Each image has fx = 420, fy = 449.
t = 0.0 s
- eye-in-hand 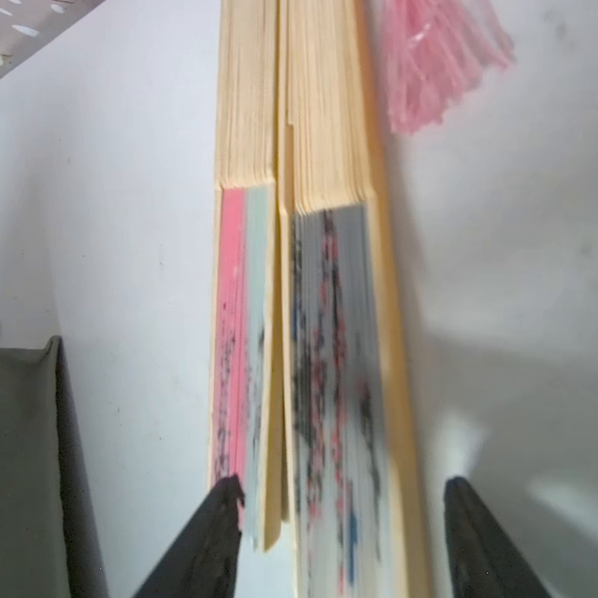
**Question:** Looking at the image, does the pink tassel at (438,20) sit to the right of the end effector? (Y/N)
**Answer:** Y

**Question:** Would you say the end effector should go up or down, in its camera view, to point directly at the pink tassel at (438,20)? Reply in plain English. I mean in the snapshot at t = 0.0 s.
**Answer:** In image space, the end effector points at the pink tassel at (438,20) after moving up.

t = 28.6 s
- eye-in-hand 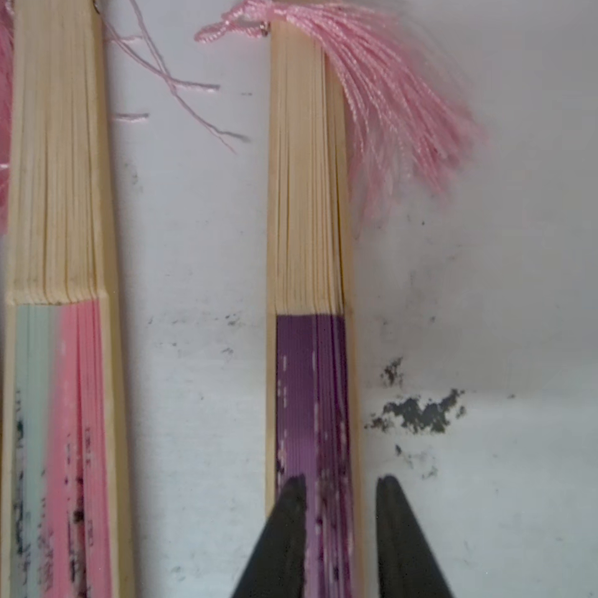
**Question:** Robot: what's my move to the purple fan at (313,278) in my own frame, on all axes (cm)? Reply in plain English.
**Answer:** Reaching the purple fan at (313,278) means the fingers travel 0.9 centimetres left, 2.9 centimetres up and 4.4 centimetres forward.

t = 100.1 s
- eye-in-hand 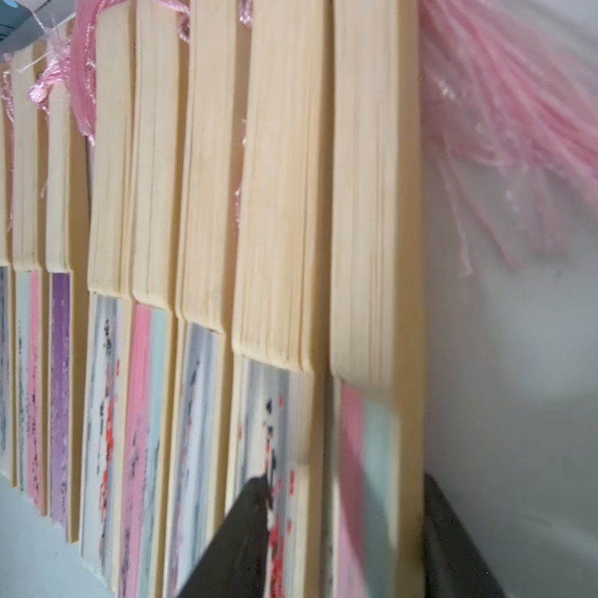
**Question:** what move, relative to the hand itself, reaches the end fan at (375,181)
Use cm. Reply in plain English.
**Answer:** The end effector reaches the end fan at (375,181) with its fingertips after moving 0.7 centimetres right, 6.2 centimetres up and 2.6 centimetres forward.

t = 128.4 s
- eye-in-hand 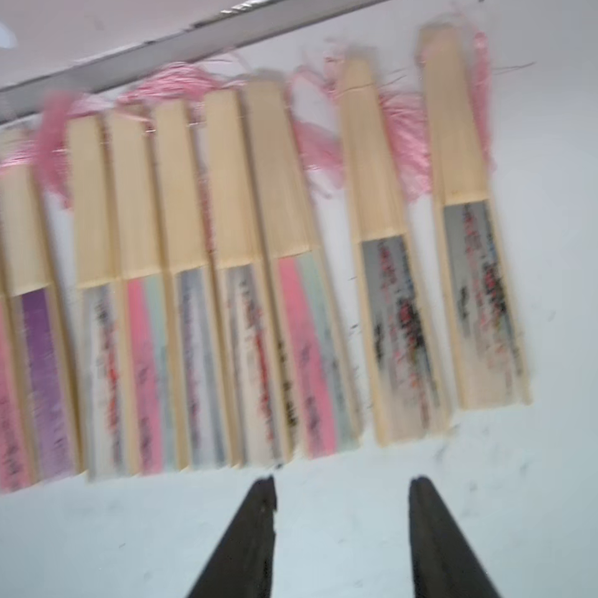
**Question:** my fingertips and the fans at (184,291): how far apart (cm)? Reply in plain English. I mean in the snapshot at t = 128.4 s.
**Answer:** The fans at (184,291) lie roughly 18.1 centimetres from the fingertips.

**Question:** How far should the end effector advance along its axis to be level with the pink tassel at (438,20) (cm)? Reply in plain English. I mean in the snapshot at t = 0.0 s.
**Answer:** Only counting the approach direction, the pink tassel at (438,20) is forward of the fingertip plane by 5.5 centimetres.

